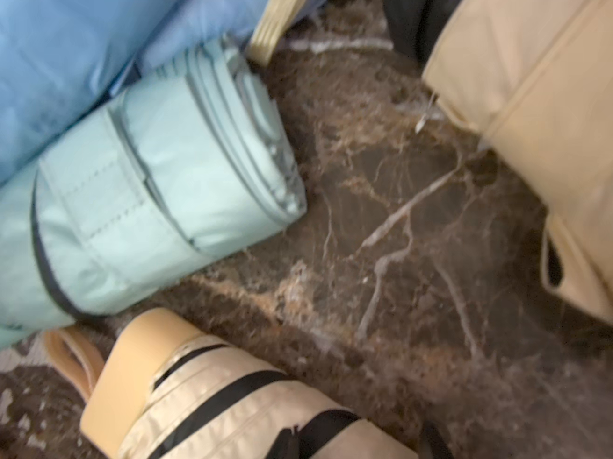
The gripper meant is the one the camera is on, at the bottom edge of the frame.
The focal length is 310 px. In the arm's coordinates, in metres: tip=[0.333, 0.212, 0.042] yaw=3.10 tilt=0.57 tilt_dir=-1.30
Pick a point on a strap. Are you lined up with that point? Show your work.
Strap: pixel (266, 36)
Going straight down, the gripper lands at: (368, 412)
Error right in the picture ≈ -0.033 m
Error up in the picture ≈ 0.131 m
Picture right, in the arm's axes = (cos(yaw), sin(yaw)) = (cos(3.10), sin(3.10)) = (-0.999, 0.042)
Picture up, in the arm's axes = (-sin(yaw), cos(yaw)) = (-0.042, -0.999)
Move = error right × picture right + error up × picture up = -0.033 × (-0.999, 0.042) + 0.131 × (-0.042, -0.999) = (0.027, -0.132) m
New position = tip + move = (0.333, 0.212) + (0.027, -0.132) = (0.360, 0.080) m
Distance to move = √(0.027² + (-0.132)²) = 0.135 m
Lined up (within 0.02 m)? 0.135 ≥ 0.02, so no
